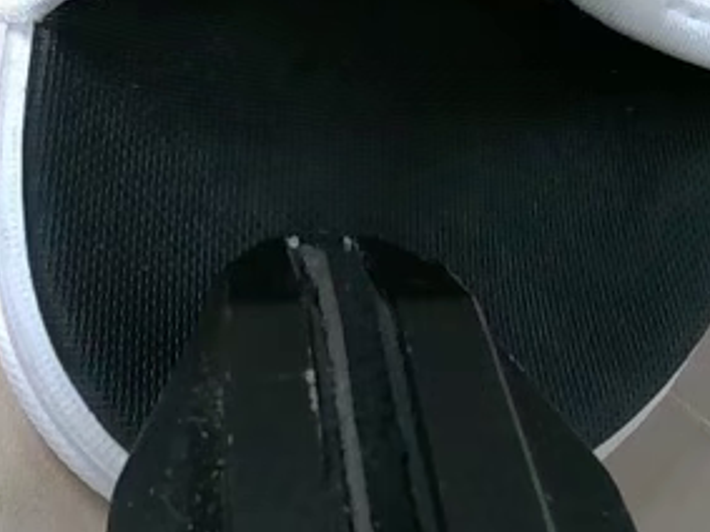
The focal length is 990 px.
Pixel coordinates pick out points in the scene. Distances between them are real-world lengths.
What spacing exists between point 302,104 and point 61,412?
0.04 m

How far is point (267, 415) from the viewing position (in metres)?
0.06

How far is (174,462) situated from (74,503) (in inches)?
1.55

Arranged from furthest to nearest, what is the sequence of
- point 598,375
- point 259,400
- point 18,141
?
point 598,375 > point 18,141 > point 259,400

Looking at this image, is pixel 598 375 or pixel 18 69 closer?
pixel 18 69

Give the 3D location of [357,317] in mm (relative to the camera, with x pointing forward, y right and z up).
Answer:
(74, 0, -4)

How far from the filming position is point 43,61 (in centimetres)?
9.6

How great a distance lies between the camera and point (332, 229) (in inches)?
4.09

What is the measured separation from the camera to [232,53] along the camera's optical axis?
0.343ft

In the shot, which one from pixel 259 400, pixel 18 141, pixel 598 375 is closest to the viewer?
pixel 259 400

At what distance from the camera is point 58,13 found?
0.314ft

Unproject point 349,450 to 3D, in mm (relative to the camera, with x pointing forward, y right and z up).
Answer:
(64, 0, -11)

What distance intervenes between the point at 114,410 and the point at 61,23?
0.04 metres

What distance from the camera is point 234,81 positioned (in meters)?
0.10

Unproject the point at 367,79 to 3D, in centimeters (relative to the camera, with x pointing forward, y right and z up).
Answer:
(11.1, 0.1, 2.1)

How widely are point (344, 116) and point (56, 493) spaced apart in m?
0.05

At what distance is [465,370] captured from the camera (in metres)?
0.07

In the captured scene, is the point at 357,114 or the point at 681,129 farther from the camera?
the point at 681,129

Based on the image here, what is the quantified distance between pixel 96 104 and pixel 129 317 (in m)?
0.02

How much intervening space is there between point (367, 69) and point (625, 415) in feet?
0.17

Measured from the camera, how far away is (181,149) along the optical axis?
99 millimetres

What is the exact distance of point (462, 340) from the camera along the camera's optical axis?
2.86 inches

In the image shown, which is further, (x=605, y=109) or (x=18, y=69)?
(x=605, y=109)
